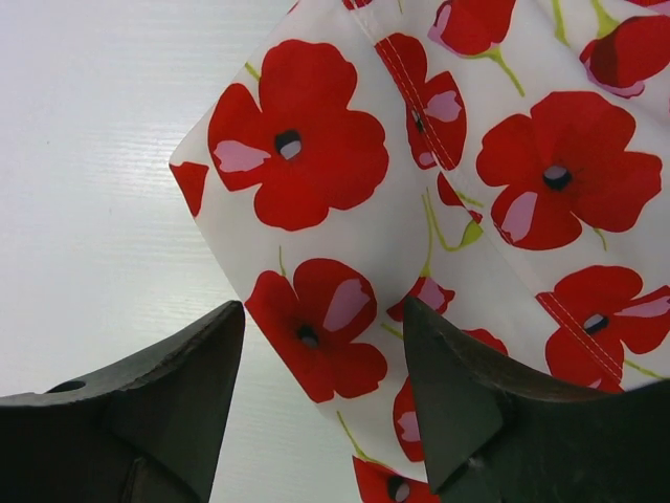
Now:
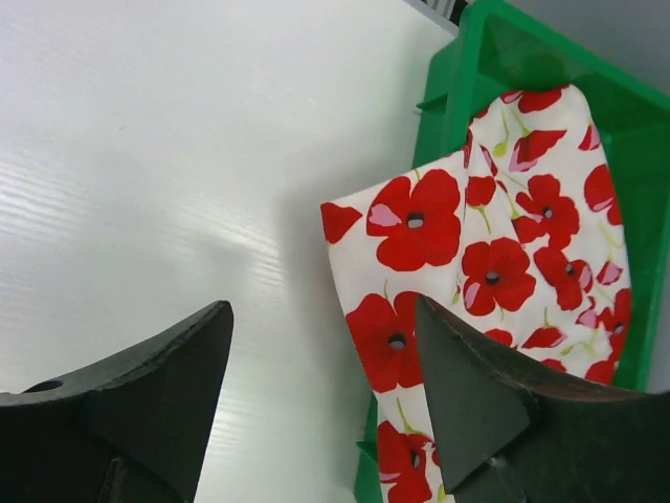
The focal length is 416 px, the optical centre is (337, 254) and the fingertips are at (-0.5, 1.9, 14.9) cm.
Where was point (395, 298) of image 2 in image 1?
[294, 273]
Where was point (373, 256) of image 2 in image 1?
[253, 218]
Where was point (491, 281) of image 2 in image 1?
[557, 183]
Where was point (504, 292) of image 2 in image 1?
[591, 199]
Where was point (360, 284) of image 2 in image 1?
[251, 260]
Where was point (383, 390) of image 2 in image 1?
[320, 400]
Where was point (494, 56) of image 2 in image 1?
out of view
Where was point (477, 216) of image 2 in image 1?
[491, 69]
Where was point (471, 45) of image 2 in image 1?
out of view
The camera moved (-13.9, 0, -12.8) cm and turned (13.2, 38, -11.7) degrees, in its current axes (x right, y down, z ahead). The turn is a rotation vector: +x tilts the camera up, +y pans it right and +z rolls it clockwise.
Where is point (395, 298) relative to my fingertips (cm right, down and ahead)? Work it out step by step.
In image 1: (294, 273)
Lens distortion: small
Corrected for the turn = (294, 273) rotated by (-13.2, -38, 11.7) degrees = (-92, 352)
Disparity in x = -92 - 395 = -487 px
Pixels from centre = -92 - 337 = -429 px
Depth = (focal length * move right - pixels from centre * move ahead) / disparity = (416 * (-13.9) - (-429) * (-12.8)) / (-487) = (-5782.4 - 5491.2) / (-487) = -11273.6 / (-487) = 23.1 cm
Right of the camera = (x - centre x) * depth / focal length = (395 - 337) * 23.1 / 416 = 3.2 cm
Down from the camera = (y - centre y) * depth / focal length = (298 - 254) * 23.1 / 416 = 2.4 cm
Offset = (right, down, depth) - fingertips = (3.2, 2.4, 23.1) - (-0.5, 1.9, 14.9) = (3.7, 0.5, 8.2) cm
If I closed now, would that point be between the fingertips? no
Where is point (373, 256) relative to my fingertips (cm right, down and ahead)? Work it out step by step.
In image 1: (253, 218)
Lens distortion: small
Corrected for the turn = (253, 218) rotated by (-13.2, -38, 11.7) degrees = (-143, 261)
Disparity in x = -143 - 373 = -516 px
Pixels from centre = -143 - 337 = -480 px
Depth = (focal length * move right - pixels from centre * move ahead) / disparity = (416 * (-13.9) - (-480) * (-12.8)) / (-516) = (-5782.4 - 6144) / (-516) = -11926.4 / (-516) = 23.1 cm
Right of the camera = (x - centre x) * depth / focal length = (373 - 337) * 23.1 / 416 = 2.0 cm
Down from the camera = (y - centre y) * depth / focal length = (256 - 254) * 23.1 / 416 = 0.1 cm
Offset = (right, down, depth) - fingertips = (2.0, 0.1, 23.1) - (-0.5, 1.9, 14.9) = (2.5, -1.8, 8.2) cm
If I closed now, would that point be between the fingertips? no
